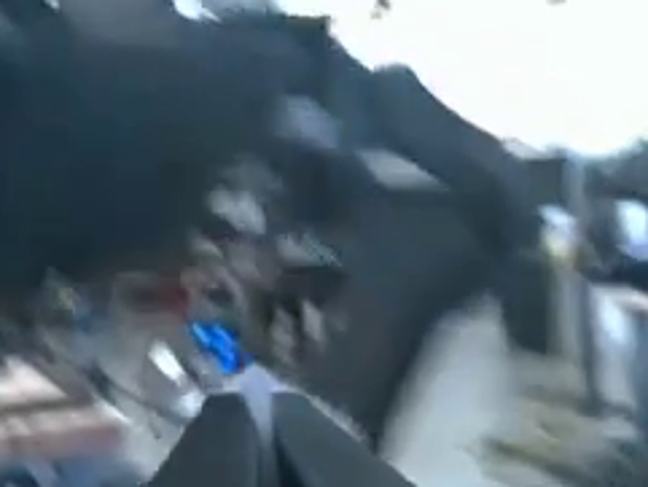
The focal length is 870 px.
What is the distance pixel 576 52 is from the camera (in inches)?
148.51

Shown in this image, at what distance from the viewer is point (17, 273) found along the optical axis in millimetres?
138

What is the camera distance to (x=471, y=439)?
4.200m

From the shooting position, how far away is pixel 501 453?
160.93 inches

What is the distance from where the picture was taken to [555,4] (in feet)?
12.269

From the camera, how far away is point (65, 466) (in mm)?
1542

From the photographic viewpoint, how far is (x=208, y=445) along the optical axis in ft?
0.285

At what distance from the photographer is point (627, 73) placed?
12.355 feet

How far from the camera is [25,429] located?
5.015 ft

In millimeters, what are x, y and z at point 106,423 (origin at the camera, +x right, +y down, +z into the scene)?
(-405, 335, 1572)
